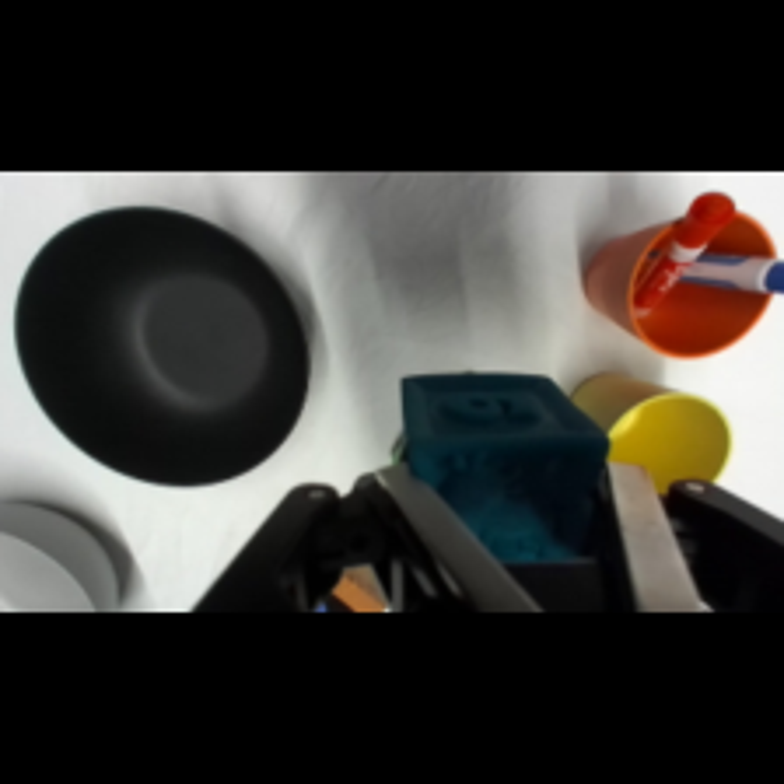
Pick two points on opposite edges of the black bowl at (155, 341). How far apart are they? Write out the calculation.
Real size ≈ 16.9 cm
Opposite edges: (162, 211), (162, 481)
Apparent size = 481 - 211 = 270 px
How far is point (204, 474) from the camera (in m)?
0.285
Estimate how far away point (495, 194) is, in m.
0.289
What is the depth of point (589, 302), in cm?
30.8
